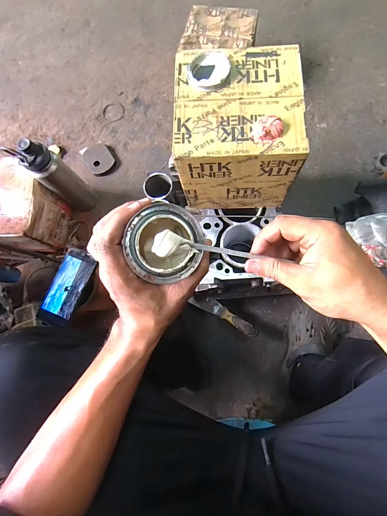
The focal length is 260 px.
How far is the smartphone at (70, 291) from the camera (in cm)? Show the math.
Edges: (86, 251), (50, 324)
Real size across the view ~ 17.7 cm
Apparent size = sqrt((86 - 50)**2 + (324 - 251)**2) = 81 px
Depth = focal length * real size / apparent size = 260 * 17.7 / 81 = 56.8 cm
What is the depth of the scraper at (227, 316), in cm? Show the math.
Edges: (192, 296), (257, 332)
Real size across the view ~ 19.3 cm
Apparent size = sqrt((257 - 192)**2 + (332 - 296)**2) = 74 px
Depth = focal length * real size / apparent size = 260 * 19.3 / 74 = 67.8 cm
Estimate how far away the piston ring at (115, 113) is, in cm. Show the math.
Edges: (102, 112), (125, 112)
Real size across the view ~ 8.2 cm
Apparent size = 125 - 102 = 23 px
Depth = focal length * real size / apparent size = 260 * 8.2 / 23 = 92.7 cm
